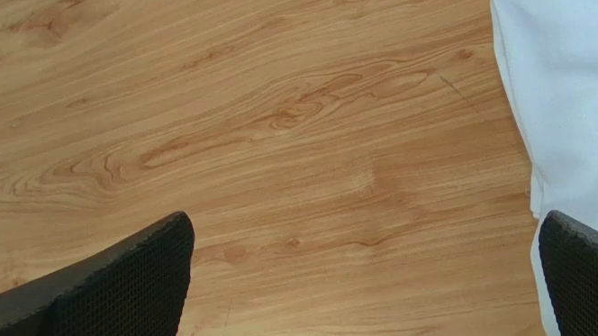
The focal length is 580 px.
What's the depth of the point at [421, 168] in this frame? The depth is 39.4 cm.
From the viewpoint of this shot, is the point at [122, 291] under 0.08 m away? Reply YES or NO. NO.
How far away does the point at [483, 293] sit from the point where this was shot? It's about 35.1 cm away.
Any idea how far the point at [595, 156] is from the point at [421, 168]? Around 14.6 cm.
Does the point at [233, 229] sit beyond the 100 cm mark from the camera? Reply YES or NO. NO.
